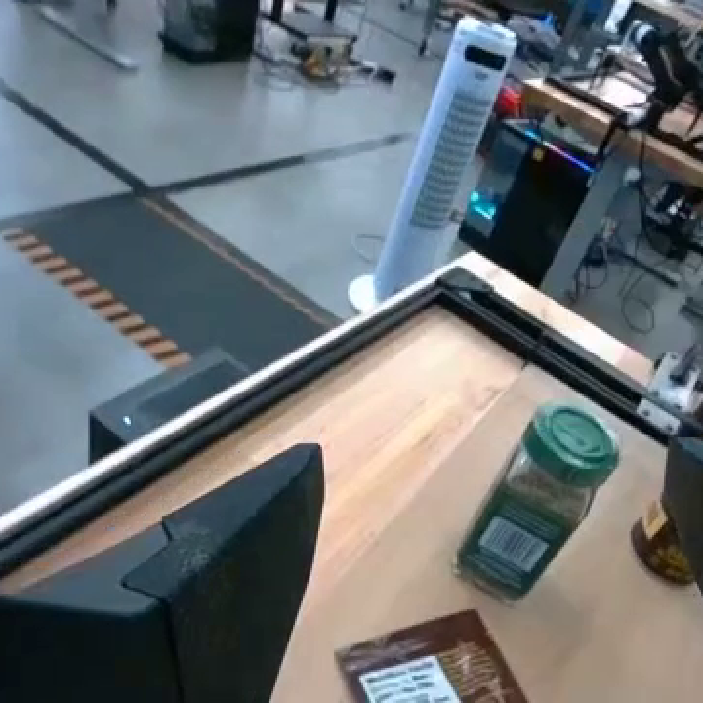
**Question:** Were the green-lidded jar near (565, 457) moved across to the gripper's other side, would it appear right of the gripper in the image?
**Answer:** no

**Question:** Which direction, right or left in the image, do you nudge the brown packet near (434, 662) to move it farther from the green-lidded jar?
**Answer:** left

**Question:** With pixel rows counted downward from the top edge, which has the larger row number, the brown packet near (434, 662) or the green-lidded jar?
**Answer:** the brown packet

